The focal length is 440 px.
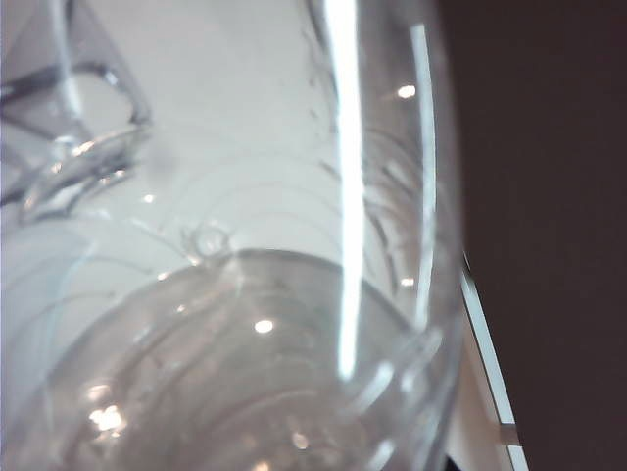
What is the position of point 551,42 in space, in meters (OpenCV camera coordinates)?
(0.206, -0.170, 0.397)

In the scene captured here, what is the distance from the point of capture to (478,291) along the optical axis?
485 millimetres

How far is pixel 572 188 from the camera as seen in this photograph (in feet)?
1.340

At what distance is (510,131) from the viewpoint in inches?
17.04

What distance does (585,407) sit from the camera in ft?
1.437

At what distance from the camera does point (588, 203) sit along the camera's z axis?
0.403 metres

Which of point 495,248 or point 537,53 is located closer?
point 537,53

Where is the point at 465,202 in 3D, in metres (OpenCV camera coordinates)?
(0.156, -0.033, 0.475)

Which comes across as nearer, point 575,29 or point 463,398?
point 575,29

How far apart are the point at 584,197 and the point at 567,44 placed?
13.5 cm

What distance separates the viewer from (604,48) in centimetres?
37.2

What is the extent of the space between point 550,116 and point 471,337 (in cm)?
25.1

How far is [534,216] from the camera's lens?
43.4 cm

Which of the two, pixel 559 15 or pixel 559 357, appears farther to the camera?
pixel 559 357

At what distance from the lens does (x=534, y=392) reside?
0.468 m

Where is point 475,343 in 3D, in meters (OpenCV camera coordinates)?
(0.181, 0.127, 0.517)

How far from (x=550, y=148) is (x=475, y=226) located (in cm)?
10.4

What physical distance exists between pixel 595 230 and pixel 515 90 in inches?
5.80

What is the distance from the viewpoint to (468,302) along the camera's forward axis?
0.523 m

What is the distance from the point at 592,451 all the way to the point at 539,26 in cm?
40.9

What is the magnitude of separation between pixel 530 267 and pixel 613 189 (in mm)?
102
